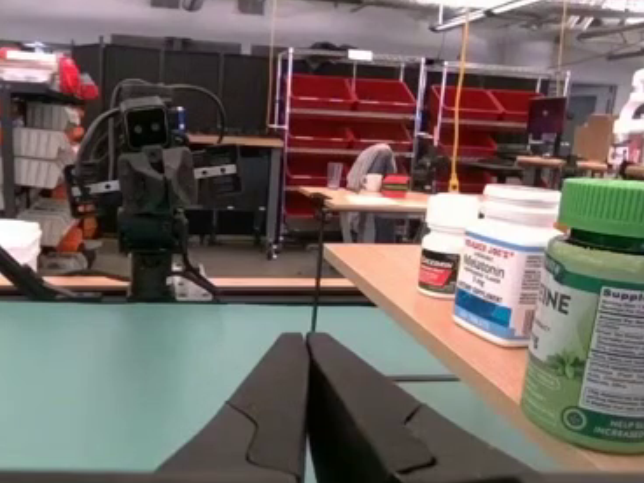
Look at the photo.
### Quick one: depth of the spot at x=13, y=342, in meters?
0.592 m.

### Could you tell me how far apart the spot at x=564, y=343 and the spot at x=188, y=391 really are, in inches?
15.6 in.

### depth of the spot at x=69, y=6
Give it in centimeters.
454.1 cm.

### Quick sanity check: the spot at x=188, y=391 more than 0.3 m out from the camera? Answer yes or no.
Yes.

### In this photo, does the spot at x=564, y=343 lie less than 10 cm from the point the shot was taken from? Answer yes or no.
No.

